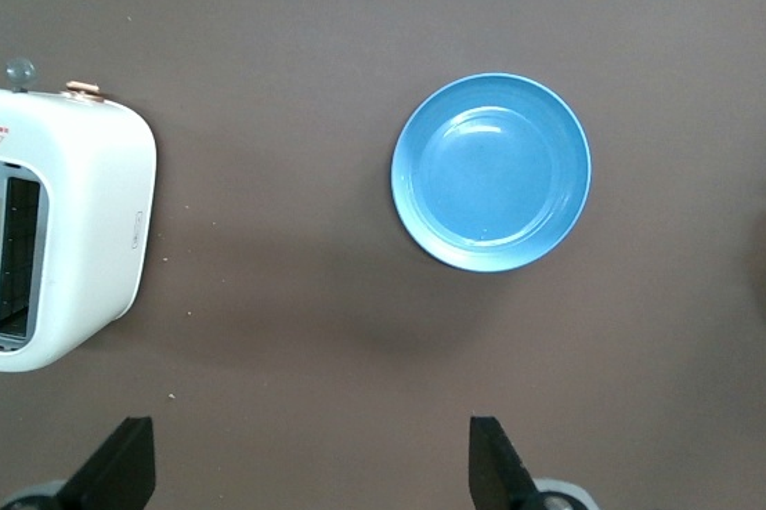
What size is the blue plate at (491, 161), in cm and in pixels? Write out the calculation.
Actual size ≈ 19.7 cm
Edges: (490, 73), (490, 271)
Size in pixels = 271 − 73 = 198 px
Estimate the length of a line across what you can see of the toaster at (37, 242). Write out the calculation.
Actual size ≈ 21.5 cm
Edges: (30, 92), (44, 365)
Size in pixels = √((44 − 30)² + (365 − 92)²) = 273 px
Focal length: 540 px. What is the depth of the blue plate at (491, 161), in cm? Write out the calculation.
Distance = focal length × actual size / size in pixels = 540 × 19.7 / 198 = 53.7 cm
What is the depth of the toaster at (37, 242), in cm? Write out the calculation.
Distance = focal length × actual size / size in pixels = 540 × 21.5 / 273 = 42.5 cm
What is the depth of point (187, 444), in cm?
61.2
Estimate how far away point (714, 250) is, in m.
0.569
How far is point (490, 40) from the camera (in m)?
0.535
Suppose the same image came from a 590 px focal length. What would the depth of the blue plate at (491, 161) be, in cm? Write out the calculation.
Distance = focal length × actual size / size in pixels = 590 × 19.7 / 198 = 58.7 cm
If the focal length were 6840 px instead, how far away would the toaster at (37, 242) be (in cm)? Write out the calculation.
Distance = focal length × actual size / size in pixels = 6840 × 21.5 / 273 = 538.7 cm
